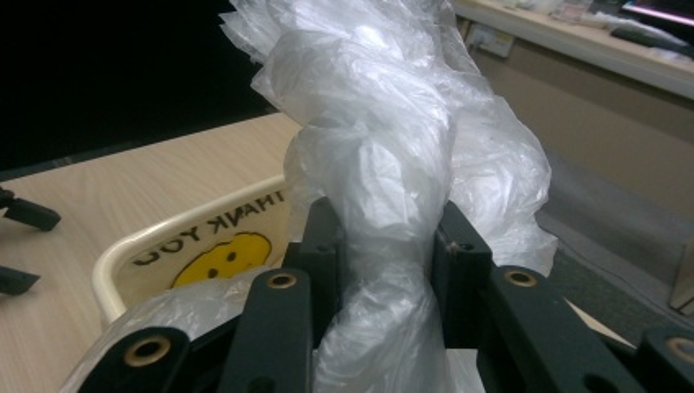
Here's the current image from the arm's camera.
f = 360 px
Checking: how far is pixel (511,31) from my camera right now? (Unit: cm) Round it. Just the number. 133
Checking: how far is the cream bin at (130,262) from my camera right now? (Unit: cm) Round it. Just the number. 20
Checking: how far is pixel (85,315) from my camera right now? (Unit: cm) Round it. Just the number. 31
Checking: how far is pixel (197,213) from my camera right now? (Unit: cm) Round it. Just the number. 23
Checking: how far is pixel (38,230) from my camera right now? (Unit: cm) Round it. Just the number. 37
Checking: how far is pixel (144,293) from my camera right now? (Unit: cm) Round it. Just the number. 22
